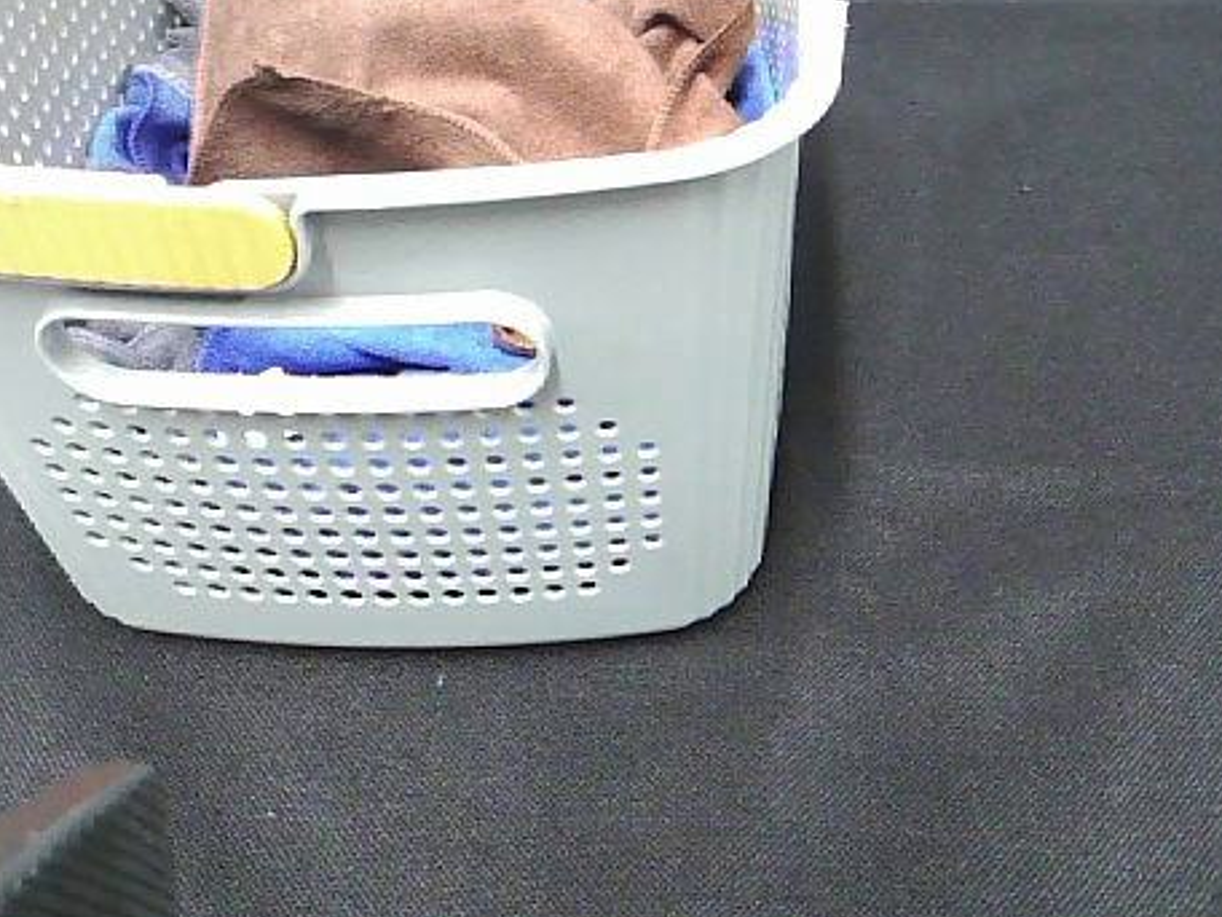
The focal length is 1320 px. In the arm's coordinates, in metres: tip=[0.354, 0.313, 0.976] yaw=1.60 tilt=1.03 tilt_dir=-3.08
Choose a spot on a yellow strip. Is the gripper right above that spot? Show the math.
Yellow strip: at (65, 229)
Where the gripper would land: below the image
Error right in the image ≈ -0.137 m
Error up in the image ≈ 0.173 m
Image right, in the arm's axes = (cos(yaw), sin(yaw)) = (cos(1.60), sin(1.60)) = (-0.029, 1.000)
Image up, in the arm's axes = (-sin(yaw), cos(yaw)) = (-1.000, -0.029)
Move = error right · image right + error up · image up = -0.137 · (-0.029, 1.000) + 0.173 · (-1.000, -0.029) = (-0.169, -0.142) m
Goal = tip + move = (0.354, 0.313) + (-0.169, -0.142) = (0.185, 0.171) m
Length of the move = √((-0.169)² + (-0.142)²) = 0.221 m
Lined up (within 0.02 m)? 0.221 ≥ 0.02, so no
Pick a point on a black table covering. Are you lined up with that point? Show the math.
Black table covering: at (1134, 465)
Where the gripper would land: below the image
Error right in the image ≈ 0.151 m
Error up in the image ≈ 0.262 m
Image right, in the arm's axes = (cos(yaw), sin(yaw)) = (cos(1.60), sin(1.60)) = (-0.029, 1.000)
Image up, in the arm's axes = (-sin(yaw), cos(yaw)) = (-1.000, -0.029)
Move = error right · image right + error up · image up = 0.151 · (-0.029, 1.000) + 0.262 · (-1.000, -0.029) = (-0.266, 0.143) m
Goal = tip + move = (0.354, 0.313) + (-0.266, 0.143) = (0.088, 0.456) m
Length of the move = √((-0.266)² + 0.143²) = 0.302 m
Lined up (within 0.02 m)? 0.302 ≥ 0.02, so no
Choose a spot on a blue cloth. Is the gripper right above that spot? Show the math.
Blue cloth: at (355, 352)
Where the gripper would land: below the image
Error right in the image ≈ -0.104 m
Error up in the image ≈ 0.226 m
Image right, in the arm's axes = (cos(yaw), sin(yaw)) = (cos(1.60), sin(1.60)) = (-0.029, 1.000)
Image up, in the arm's axes = (-sin(yaw), cos(yaw)) = (-1.000, -0.029)
Move = error right · image right + error up · image up = -0.104 · (-0.029, 1.000) + 0.226 · (-1.000, -0.029) = (-0.223, -0.111) m
Goal = tip + move = (0.354, 0.313) + (-0.223, -0.111) = (0.131, 0.202) m
Length of the move = √((-0.223)² + (-0.111)²) = 0.249 m
Lined up (within 0.02 m)? 0.249 ≥ 0.02, so no
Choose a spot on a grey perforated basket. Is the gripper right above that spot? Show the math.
Grey perforated basket: at (435, 465)
Where the gripper would land: below the image
Error right in the image ≈ -0.075 m
Error up in the image ≈ 0.178 m
Image right, in the arm's axes = (cos(yaw), sin(yaw)) = (cos(1.60), sin(1.60)) = (-0.029, 1.000)
Image up, in the arm's axes = (-sin(yaw), cos(yaw)) = (-1.000, -0.029)
Move = error right · image right + error up · image up = -0.075 · (-0.029, 1.000) + 0.178 · (-1.000, -0.029) = (-0.176, -0.080) m
Goal = tip + move = (0.354, 0.313) + (-0.176, -0.080) = (0.178, 0.233) m
Length of the move = √((-0.176)² + (-0.080)²) = 0.193 m
Lined up (within 0.02 m)? 0.193 ≥ 0.02, so no
